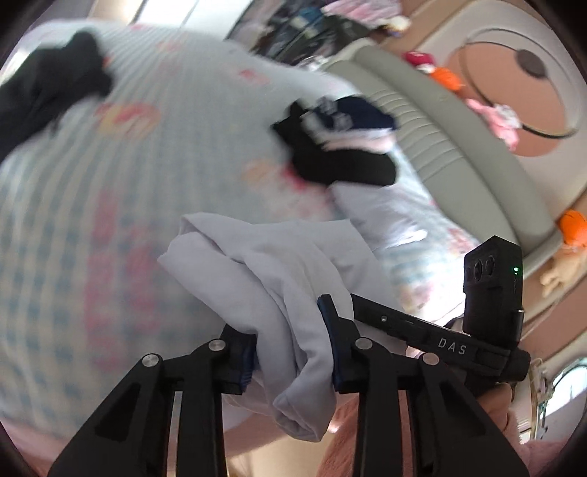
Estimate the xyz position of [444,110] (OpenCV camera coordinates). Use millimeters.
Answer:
(691, -585, 686)

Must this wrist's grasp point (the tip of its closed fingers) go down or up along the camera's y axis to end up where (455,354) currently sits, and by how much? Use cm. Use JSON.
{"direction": "down", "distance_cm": 3.2}

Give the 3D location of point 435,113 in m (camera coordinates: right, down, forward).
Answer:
(0.657, -0.577, 0.726)

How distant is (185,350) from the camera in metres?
0.160

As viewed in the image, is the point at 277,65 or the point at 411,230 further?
the point at 277,65

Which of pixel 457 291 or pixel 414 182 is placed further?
pixel 414 182

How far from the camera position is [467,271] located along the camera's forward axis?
0.172 meters

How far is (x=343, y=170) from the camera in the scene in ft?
1.476

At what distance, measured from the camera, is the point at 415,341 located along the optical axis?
0.120m

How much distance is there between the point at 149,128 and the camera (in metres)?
0.271

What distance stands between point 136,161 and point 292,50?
2.069 m

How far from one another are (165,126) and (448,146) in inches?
37.92

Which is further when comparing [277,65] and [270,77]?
[277,65]

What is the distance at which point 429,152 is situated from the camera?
28.16 inches

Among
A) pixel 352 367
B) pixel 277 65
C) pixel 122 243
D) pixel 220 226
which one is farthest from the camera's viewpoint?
pixel 277 65

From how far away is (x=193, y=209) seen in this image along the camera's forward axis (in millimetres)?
239

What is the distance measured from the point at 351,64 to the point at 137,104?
1.321 metres

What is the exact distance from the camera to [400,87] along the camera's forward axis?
2.763 ft

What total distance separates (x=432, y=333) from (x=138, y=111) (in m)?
0.481

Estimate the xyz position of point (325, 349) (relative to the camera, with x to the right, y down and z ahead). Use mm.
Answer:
(15, 42, 83)

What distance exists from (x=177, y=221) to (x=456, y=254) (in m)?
0.613

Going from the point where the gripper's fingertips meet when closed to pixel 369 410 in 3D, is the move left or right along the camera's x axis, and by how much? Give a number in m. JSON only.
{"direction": "right", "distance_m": 0.023}

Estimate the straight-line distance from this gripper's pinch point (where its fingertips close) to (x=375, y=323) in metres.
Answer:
0.075

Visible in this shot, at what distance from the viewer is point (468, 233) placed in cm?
58.4

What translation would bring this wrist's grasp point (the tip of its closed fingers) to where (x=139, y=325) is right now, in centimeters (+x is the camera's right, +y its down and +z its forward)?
(-12.2, 3.3, 1.7)

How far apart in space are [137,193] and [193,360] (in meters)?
0.212

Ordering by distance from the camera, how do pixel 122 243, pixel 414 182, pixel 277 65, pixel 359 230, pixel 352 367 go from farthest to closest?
pixel 277 65 > pixel 414 182 > pixel 359 230 > pixel 122 243 > pixel 352 367
